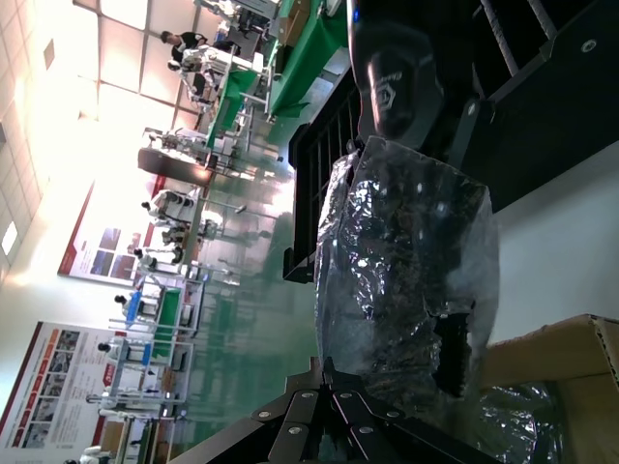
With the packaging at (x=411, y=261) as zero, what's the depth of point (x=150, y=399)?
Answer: 5.59 meters
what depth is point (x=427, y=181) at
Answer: 0.18 meters
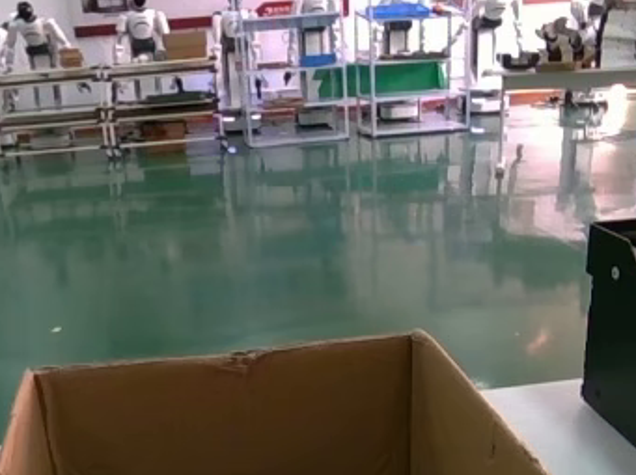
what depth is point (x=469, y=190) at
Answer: 4.81 meters
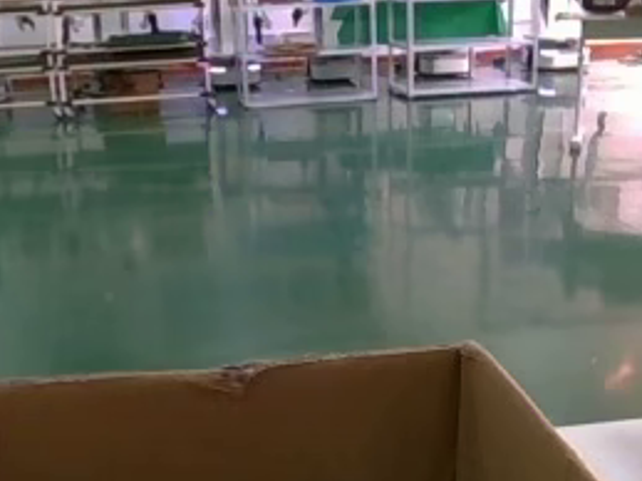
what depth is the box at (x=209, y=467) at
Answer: 0.45 meters
